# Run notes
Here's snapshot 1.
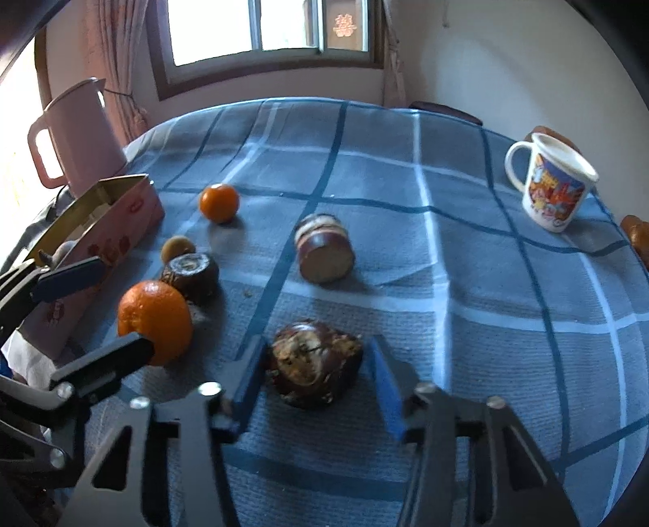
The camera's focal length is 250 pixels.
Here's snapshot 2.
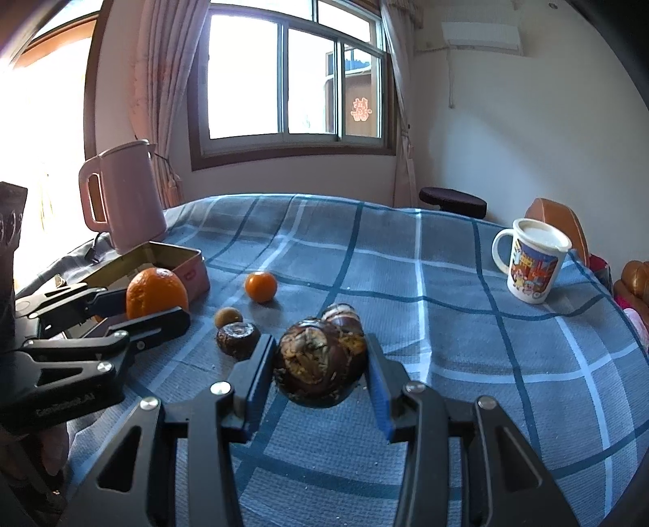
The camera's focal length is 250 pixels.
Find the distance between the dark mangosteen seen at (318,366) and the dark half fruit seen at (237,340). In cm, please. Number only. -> 12.1
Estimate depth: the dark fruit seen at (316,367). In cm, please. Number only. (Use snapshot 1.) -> 9.4
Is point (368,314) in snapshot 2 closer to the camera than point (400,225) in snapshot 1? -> No
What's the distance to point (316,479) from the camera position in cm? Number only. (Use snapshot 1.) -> 8.3
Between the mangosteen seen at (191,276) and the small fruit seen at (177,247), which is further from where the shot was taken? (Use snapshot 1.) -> small fruit
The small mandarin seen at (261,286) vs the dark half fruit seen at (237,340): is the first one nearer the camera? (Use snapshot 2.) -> No
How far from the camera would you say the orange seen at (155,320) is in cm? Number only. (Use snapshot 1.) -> 9.9
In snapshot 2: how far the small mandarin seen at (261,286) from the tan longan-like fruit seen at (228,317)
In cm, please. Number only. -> 5.5
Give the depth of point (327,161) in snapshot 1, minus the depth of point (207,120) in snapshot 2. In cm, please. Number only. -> -74.4
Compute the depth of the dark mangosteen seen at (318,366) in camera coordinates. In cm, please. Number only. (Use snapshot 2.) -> 9.4
